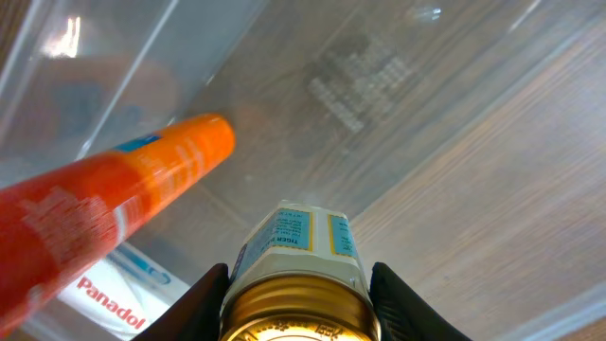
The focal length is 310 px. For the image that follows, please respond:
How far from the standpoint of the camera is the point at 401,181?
0.169m

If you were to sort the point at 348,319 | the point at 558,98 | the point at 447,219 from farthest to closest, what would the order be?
the point at 447,219, the point at 558,98, the point at 348,319

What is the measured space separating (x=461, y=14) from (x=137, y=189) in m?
0.151

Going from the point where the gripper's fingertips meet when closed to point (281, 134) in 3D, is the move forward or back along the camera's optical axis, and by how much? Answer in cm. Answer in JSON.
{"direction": "forward", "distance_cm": 7.2}

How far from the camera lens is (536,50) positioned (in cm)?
13.9

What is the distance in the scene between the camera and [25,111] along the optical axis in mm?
182

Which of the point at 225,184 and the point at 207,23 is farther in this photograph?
the point at 225,184

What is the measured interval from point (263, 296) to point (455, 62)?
0.448 ft

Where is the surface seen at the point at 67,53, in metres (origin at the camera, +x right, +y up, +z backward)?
(-0.129, 0.064, -0.166)

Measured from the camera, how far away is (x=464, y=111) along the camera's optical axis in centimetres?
15.2

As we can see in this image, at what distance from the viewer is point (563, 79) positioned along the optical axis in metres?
0.142

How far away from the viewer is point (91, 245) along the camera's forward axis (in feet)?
0.247

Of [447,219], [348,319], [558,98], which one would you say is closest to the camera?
[348,319]

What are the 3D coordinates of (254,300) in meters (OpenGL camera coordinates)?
(-0.011, -0.029, -0.070)

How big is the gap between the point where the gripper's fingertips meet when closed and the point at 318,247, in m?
0.019

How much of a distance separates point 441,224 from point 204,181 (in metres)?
0.141

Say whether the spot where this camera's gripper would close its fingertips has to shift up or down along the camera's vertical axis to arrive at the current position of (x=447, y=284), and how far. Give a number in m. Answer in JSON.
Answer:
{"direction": "down", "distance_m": 0.037}

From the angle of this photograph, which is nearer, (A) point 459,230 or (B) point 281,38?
(B) point 281,38

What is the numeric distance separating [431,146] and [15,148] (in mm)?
250

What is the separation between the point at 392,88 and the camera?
15.2 centimetres

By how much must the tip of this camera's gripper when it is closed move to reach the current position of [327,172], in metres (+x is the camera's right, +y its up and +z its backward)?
(0.014, 0.033, -0.077)

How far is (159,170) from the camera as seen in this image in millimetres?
105

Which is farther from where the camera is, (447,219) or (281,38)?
(447,219)

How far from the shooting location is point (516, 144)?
155 mm

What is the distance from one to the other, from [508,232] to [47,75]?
27.6cm

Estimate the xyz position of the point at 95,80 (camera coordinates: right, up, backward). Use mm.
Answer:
(-116, 51, -169)

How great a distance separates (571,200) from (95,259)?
0.214m
